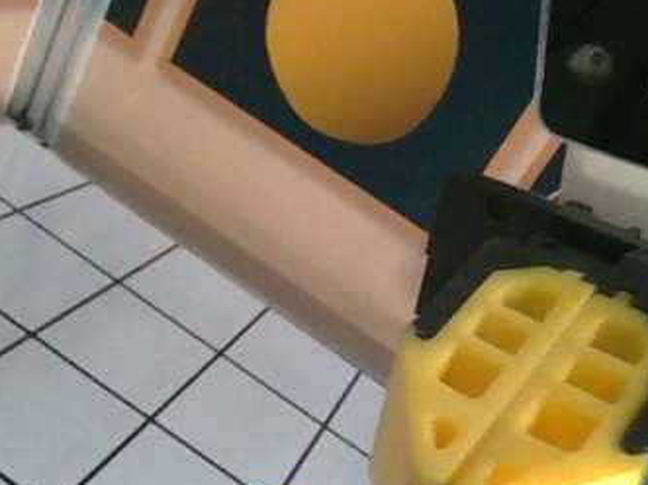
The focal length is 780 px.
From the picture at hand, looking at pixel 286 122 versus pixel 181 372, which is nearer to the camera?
pixel 181 372

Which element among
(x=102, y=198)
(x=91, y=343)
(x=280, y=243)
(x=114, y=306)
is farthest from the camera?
(x=280, y=243)

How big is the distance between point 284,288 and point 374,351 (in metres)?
0.108

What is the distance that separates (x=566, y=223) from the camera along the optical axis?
17.6cm

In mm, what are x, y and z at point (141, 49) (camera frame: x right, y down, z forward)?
(-173, -185, 766)

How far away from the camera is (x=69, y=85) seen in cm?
79.6

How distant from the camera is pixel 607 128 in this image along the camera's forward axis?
16.0cm

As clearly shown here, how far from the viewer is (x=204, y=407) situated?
22.29 inches

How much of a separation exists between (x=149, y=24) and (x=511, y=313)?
67.4cm

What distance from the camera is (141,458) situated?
50.5 cm

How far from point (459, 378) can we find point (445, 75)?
0.562 meters

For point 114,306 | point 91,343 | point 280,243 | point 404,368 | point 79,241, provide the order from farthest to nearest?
point 280,243 > point 79,241 > point 114,306 > point 91,343 > point 404,368

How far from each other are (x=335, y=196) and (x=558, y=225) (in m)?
0.569

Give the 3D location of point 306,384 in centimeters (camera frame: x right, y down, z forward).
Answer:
(-1.3, 11.7, 64.2)

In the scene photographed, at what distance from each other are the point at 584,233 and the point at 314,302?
2.010 ft

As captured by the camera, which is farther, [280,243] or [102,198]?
[280,243]

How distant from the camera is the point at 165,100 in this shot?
0.774m

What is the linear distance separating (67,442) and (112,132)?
15.64 inches

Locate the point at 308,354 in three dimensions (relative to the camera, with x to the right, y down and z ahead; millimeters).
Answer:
(-12, 98, 677)

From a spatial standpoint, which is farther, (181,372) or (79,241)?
(79,241)

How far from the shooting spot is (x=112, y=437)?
508mm

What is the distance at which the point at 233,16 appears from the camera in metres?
0.723

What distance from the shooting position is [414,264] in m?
0.737
